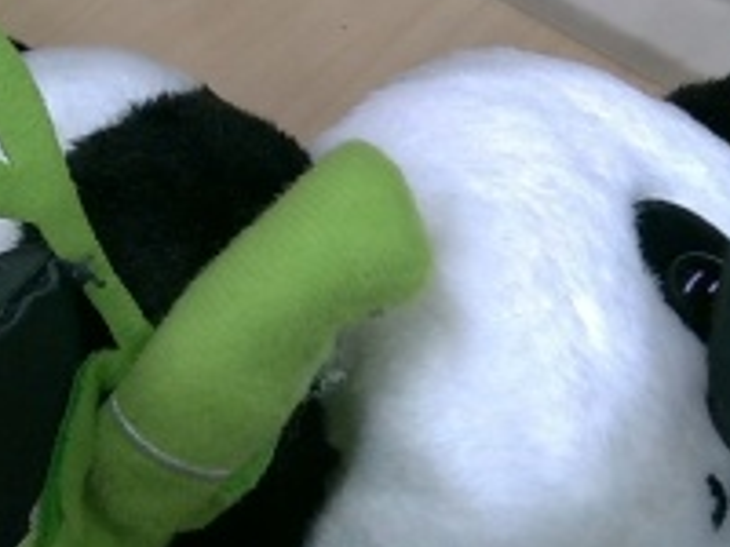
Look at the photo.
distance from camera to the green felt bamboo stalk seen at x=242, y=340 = 8 centimeters
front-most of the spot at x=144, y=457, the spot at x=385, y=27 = the spot at x=144, y=457
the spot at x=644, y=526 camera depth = 9 centimeters
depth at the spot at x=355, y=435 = 10 centimeters
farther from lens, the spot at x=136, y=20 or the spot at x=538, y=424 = the spot at x=136, y=20
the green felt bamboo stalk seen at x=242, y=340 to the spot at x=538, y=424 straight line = 4 centimeters
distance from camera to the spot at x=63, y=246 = 9 centimeters
